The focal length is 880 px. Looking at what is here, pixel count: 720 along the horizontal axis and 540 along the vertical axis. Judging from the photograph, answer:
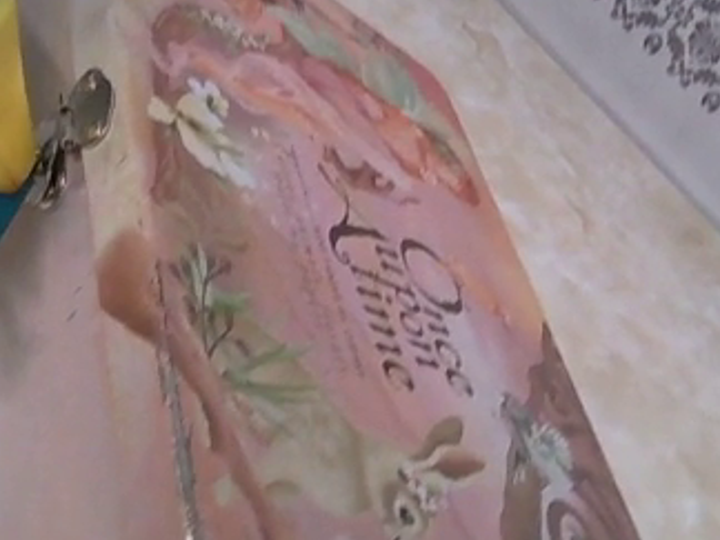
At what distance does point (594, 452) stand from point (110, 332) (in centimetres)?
16.6

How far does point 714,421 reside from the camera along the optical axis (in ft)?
1.480

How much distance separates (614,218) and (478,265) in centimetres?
26.5

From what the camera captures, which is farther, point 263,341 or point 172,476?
point 263,341

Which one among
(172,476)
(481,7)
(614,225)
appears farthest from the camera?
(481,7)

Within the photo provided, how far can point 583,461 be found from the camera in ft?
0.867

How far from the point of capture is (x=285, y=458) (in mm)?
171

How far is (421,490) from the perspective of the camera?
0.648 ft

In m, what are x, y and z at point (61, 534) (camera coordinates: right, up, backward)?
(-0.058, -0.051, -0.171)

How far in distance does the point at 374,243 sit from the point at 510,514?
0.081 m

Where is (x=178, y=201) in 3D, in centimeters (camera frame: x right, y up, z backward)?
(-3.9, 1.5, -19.1)

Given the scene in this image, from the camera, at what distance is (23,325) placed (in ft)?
0.655

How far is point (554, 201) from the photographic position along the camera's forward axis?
51.3 cm

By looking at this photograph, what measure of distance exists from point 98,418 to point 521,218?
1.152 ft

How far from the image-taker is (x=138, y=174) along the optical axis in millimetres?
187

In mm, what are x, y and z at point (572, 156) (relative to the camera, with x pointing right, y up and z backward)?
(135, 72, -554)

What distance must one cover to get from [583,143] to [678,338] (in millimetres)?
153

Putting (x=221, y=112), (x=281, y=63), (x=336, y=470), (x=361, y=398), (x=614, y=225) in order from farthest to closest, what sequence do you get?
(x=614, y=225)
(x=281, y=63)
(x=221, y=112)
(x=361, y=398)
(x=336, y=470)

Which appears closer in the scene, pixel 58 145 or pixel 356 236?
pixel 58 145

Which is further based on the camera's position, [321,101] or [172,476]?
[321,101]

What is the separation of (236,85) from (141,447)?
0.115 meters

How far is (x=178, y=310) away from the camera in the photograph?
0.566 ft

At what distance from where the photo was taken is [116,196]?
0.187 metres
